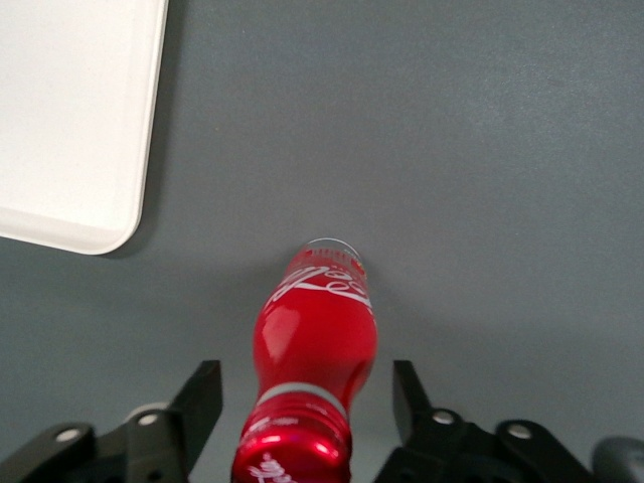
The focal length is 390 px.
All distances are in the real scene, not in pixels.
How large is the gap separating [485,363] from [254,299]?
172 mm

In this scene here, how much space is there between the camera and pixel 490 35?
240 millimetres

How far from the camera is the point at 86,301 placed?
0.275 m

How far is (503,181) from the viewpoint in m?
0.255

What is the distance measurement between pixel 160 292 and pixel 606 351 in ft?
1.049

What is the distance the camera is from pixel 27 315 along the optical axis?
0.278m

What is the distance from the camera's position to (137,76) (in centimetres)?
24.7

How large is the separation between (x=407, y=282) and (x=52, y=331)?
25.8cm

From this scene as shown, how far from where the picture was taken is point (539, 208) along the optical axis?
257 mm

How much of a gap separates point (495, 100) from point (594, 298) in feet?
0.502

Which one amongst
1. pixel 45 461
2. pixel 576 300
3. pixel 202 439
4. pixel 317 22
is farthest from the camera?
pixel 576 300

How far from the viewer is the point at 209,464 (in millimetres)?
296

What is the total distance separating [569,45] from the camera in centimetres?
24.0

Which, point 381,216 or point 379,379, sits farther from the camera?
point 379,379

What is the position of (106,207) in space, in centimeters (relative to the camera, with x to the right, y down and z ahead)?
(-15.0, -2.3, 26.2)

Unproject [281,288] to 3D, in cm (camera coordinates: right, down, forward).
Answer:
(-1.9, 1.9, 16.3)

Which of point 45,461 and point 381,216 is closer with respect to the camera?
point 45,461

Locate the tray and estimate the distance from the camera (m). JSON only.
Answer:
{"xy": [70, 122], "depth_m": 0.253}
